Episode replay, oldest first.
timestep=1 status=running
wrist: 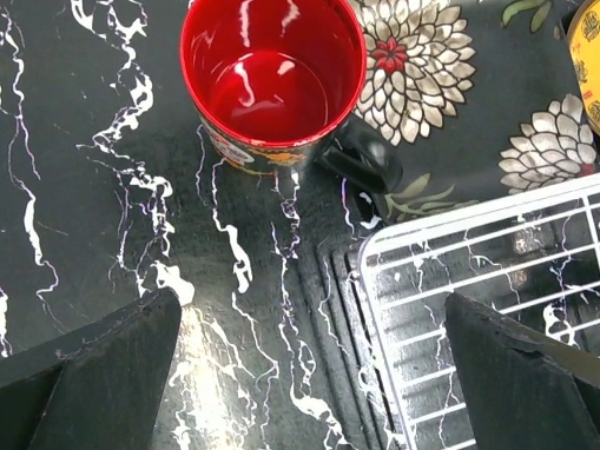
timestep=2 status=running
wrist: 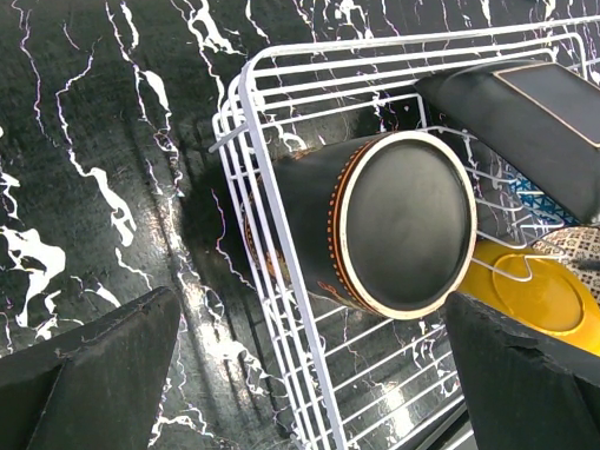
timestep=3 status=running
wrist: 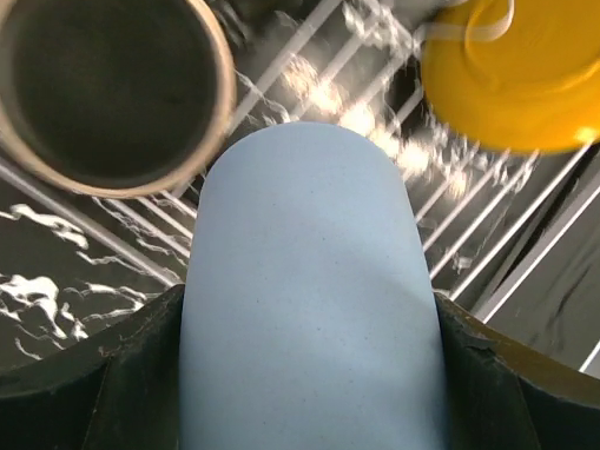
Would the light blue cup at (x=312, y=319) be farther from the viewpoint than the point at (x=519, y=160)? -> nope
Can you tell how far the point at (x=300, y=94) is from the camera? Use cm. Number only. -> 34.2
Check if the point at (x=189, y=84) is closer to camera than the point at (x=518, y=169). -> yep
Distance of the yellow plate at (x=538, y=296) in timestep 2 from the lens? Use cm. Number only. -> 39.0
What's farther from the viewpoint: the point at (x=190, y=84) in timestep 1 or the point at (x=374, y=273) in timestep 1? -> point at (x=374, y=273) in timestep 1
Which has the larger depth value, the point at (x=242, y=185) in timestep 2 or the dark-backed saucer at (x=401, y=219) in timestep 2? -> point at (x=242, y=185) in timestep 2
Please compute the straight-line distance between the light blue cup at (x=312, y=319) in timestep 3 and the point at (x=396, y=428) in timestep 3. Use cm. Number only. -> 2.9
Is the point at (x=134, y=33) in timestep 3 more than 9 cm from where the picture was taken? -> yep
